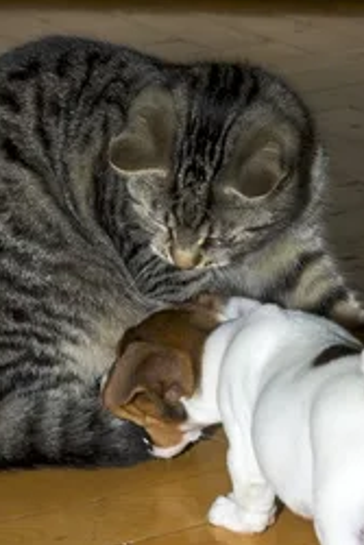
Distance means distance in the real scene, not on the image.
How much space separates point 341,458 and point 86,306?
873mm

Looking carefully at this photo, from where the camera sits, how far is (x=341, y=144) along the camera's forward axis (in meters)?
4.06

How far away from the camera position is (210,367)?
2.42 m

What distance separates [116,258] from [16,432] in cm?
39

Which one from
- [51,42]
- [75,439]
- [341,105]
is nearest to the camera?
[75,439]

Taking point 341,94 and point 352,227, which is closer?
point 352,227

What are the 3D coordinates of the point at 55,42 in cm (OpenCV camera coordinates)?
(-20, -36, 310)

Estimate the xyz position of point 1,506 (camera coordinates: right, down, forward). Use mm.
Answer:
(-236, 306, 2598)

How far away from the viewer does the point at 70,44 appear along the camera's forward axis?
3088 millimetres

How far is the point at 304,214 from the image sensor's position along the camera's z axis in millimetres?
2937

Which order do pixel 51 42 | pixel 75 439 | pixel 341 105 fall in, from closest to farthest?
pixel 75 439 < pixel 51 42 < pixel 341 105

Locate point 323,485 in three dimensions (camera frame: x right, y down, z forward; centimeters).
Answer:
(15, 22, 206)

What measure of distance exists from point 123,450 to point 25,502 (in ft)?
0.47

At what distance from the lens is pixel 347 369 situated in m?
2.15

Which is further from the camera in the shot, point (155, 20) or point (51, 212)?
point (155, 20)

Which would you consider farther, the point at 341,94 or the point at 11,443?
the point at 341,94

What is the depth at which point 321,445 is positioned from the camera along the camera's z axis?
2.08 meters

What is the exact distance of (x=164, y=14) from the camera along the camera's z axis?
5.08 meters

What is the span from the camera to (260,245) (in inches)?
114

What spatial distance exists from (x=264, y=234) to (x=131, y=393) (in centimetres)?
54

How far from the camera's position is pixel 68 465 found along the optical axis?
2.64 metres

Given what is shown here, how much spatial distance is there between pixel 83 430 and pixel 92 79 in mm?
608

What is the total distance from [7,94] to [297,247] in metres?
0.49
